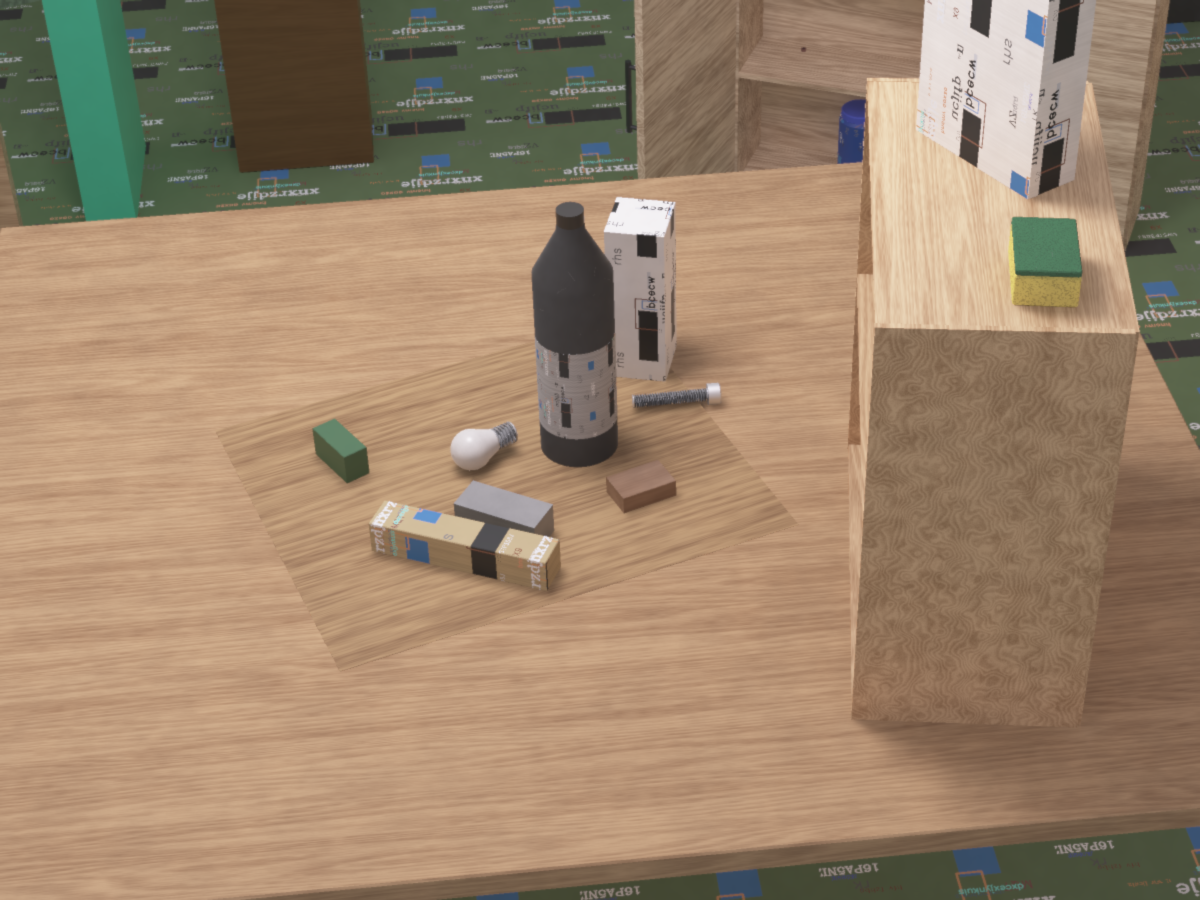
direct distance the sponge at (1044, 262)–the box at (643, 286): 0.72 metres
dist the bolt at (680, 396) to the block at (505, 509): 0.29 metres
camera range to the block at (505, 509): 2.38 metres
the spot at pixel (641, 277) depth: 2.53 metres
far object the spot at pixel (942, 700) vs the bolt at (680, 396): the bolt at (680, 396)
estimated depth of the sponge at (1044, 262): 1.89 metres
depth reading for the spot at pixel (607, 451): 2.49 metres
camera range to the spot at pixel (541, 418): 2.48 metres
